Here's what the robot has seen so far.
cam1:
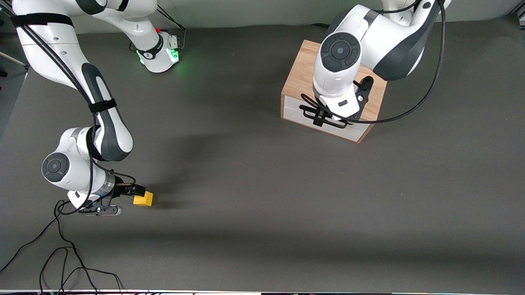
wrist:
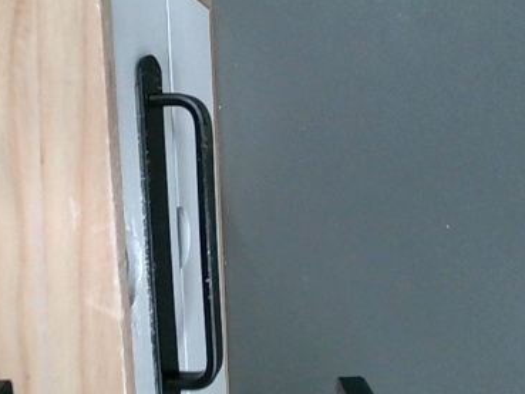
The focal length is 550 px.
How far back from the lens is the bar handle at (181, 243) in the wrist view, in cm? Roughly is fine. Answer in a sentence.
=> The bar handle at (181, 243) in the wrist view sits about 33 centimeters away.
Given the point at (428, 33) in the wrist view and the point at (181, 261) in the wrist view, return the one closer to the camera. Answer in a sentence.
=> The point at (181, 261) in the wrist view is nearer the lens.
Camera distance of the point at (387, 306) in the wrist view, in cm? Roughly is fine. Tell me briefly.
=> Looks like 45 centimeters.
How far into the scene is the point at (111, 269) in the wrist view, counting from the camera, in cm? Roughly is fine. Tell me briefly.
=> Depth: 25 centimeters.
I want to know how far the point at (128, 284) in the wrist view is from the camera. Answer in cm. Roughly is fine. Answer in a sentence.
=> The point at (128, 284) in the wrist view sits about 27 centimeters away.
